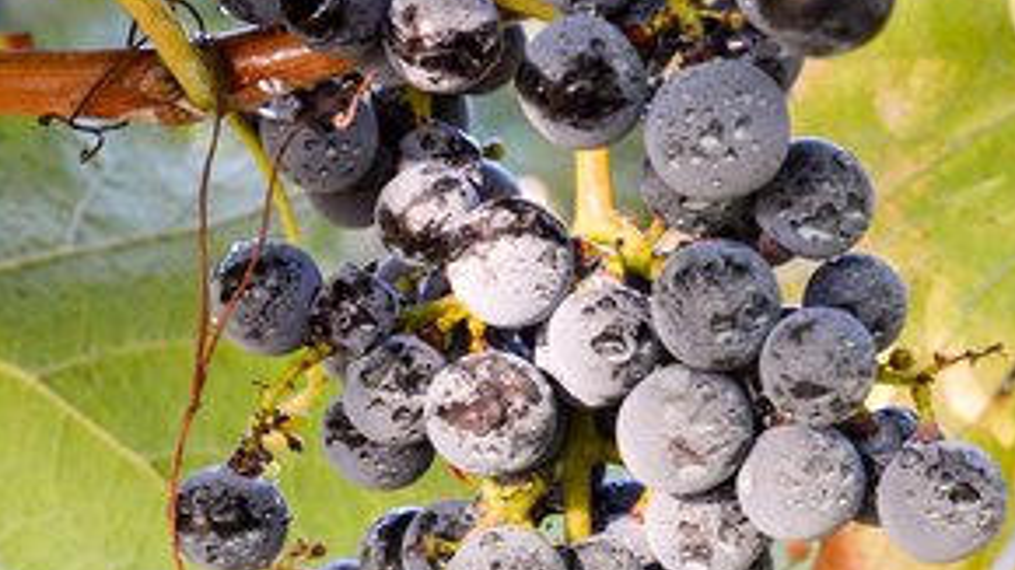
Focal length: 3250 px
How far back from the lens is the dark purple grape at (719, 131)? Use cm.
=> 34.9 centimeters
How wide is the grape with white bloom at (939, 501), so I know how far to open the claw? Use cm.
=> 1.4 centimeters
How much jaw opening does the dark purple grape at (719, 131) require? Use cm.
=> 1.5 centimeters
If I'm looking through this camera, how far away is the grape with white bloom at (939, 501)? Use cm.
=> 36.1 centimeters
Compute the norm of the vector from the dark purple grape at (719, 131) to the grape with white bloom at (939, 501). Use cm.
=> 4.9 centimeters
